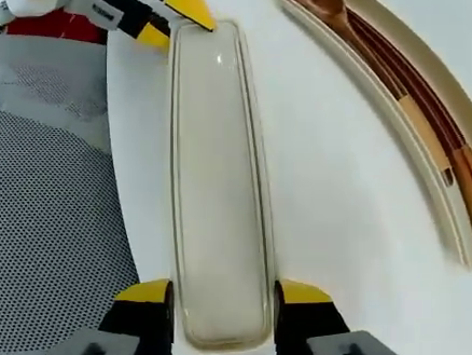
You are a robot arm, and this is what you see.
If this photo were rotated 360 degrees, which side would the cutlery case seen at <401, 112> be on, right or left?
Right.
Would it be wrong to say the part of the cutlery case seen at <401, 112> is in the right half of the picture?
No.
